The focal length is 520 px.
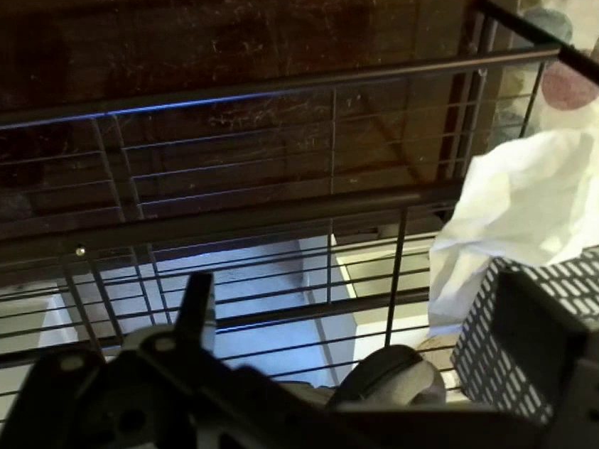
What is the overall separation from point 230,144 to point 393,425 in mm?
558

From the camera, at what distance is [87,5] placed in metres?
0.497

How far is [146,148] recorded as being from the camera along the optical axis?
0.607 m

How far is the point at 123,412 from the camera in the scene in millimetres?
109

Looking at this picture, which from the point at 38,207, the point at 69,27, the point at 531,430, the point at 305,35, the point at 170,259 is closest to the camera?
the point at 531,430

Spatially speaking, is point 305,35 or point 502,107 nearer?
point 305,35

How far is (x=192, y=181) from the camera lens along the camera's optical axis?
649 mm

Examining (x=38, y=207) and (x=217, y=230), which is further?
(x=38, y=207)

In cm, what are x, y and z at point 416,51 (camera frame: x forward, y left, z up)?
(59.9, -13.0, 19.4)

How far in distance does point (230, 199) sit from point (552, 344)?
1.868 feet

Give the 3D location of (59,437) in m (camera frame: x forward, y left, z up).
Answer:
(0.083, 0.040, -0.035)

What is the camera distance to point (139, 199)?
65.0 cm

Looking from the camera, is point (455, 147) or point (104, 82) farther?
point (455, 147)

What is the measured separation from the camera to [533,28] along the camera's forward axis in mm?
513

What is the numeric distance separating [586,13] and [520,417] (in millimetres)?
1234

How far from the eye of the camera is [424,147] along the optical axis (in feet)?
2.253

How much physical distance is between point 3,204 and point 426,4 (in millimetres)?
543

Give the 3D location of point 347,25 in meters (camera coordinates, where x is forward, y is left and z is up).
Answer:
(0.564, -0.050, 0.213)

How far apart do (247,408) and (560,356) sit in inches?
3.36

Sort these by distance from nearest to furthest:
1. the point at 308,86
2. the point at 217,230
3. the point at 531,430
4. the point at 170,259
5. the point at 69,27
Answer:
the point at 531,430
the point at 217,230
the point at 308,86
the point at 69,27
the point at 170,259

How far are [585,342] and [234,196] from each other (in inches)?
22.71

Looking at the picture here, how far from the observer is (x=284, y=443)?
79mm

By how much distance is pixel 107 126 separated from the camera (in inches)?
22.76
